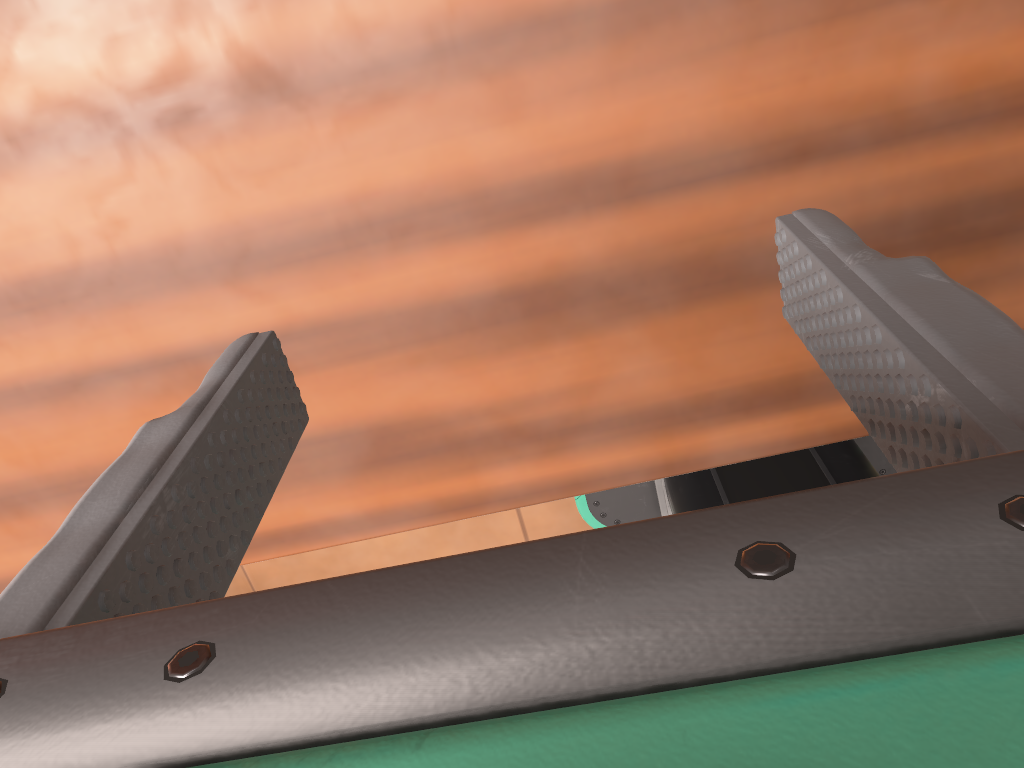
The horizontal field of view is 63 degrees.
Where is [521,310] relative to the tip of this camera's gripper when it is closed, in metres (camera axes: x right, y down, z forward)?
(0.000, -0.016, 0.149)

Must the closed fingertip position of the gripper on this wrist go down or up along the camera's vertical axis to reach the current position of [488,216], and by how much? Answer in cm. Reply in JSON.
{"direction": "up", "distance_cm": 5.1}

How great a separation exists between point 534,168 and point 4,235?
20.5 centimetres

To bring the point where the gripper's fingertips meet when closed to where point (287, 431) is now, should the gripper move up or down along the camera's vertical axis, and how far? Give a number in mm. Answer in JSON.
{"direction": "down", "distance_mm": 24}

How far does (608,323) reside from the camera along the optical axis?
33.7 cm

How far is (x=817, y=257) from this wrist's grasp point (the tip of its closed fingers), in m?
0.064

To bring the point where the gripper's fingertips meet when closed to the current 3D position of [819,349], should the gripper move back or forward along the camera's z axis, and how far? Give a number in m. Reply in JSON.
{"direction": "back", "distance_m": 0.026}

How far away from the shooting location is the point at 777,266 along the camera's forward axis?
327mm

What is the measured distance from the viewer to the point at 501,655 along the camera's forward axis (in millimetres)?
65

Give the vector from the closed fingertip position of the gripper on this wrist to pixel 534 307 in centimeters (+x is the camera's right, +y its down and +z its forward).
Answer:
(0.6, -1.7, 14.9)

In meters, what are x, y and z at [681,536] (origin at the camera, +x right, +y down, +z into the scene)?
(0.015, 0.013, 0.072)

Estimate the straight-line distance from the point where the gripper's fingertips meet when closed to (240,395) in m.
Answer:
0.063

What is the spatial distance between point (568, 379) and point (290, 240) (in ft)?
0.410

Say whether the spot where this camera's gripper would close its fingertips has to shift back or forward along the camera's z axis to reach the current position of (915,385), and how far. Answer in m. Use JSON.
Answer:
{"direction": "back", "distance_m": 0.074}

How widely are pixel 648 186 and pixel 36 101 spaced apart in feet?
0.735

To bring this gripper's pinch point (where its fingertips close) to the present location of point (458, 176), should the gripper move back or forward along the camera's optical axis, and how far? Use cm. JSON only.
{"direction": "forward", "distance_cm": 12.5}

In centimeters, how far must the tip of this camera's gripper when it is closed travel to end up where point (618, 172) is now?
14.5

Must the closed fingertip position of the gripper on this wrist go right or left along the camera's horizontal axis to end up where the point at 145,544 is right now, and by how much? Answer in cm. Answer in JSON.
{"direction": "left", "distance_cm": 5.7}

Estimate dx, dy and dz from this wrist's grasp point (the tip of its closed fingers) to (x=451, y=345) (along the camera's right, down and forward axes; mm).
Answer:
(-28, -2, 156)

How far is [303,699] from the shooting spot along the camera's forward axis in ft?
0.216
